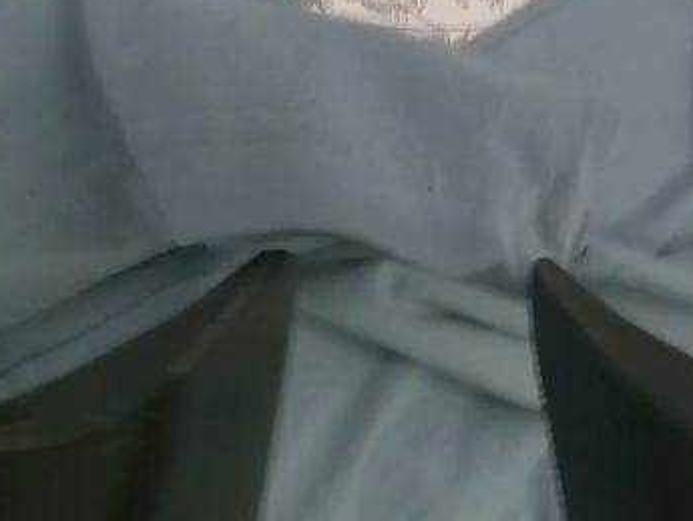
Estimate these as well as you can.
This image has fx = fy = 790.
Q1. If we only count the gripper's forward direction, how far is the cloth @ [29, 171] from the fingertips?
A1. Approximately 0.022 m

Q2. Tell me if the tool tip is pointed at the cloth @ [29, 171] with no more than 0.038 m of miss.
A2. No

